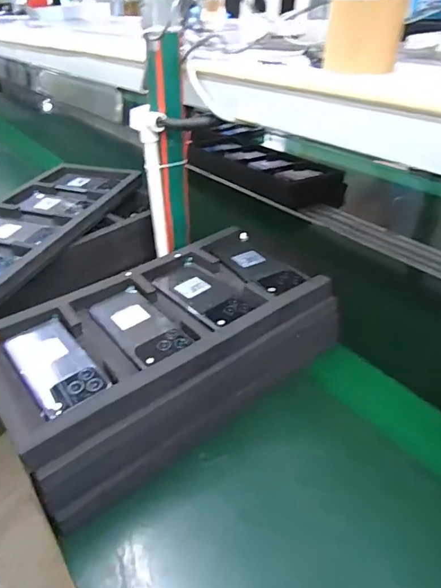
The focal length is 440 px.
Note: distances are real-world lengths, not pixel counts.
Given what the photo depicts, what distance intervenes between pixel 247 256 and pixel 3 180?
181.1 cm

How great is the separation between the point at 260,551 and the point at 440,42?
0.670m

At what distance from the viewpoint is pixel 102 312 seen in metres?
0.600

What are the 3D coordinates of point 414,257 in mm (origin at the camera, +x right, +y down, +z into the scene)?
(405, -82, 976)

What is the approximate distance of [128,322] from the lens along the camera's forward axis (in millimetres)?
585

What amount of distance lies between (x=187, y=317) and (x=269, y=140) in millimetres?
1406

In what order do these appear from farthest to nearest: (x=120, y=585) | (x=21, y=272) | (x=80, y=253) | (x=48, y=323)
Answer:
(x=80, y=253), (x=21, y=272), (x=48, y=323), (x=120, y=585)

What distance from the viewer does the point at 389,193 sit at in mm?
1778

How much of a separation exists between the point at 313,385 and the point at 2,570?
39.56 inches

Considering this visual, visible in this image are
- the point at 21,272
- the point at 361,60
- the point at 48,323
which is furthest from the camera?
the point at 21,272

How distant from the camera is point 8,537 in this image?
118.4 cm

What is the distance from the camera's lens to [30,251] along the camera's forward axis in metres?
0.654

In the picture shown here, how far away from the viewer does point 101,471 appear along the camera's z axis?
491mm

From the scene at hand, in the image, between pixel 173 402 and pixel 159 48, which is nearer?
pixel 173 402

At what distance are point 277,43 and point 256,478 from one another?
0.640 m

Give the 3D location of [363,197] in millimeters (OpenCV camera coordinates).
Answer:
(572, -398, 1821)

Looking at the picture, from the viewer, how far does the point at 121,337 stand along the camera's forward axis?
563mm

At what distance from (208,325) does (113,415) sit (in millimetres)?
165

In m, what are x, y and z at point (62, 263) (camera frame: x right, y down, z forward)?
(-0.265, -0.051, 0.718)

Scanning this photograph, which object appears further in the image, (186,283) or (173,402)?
(186,283)

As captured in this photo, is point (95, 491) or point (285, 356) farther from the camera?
point (285, 356)

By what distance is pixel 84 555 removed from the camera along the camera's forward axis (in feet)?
1.545

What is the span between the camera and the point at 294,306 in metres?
0.618
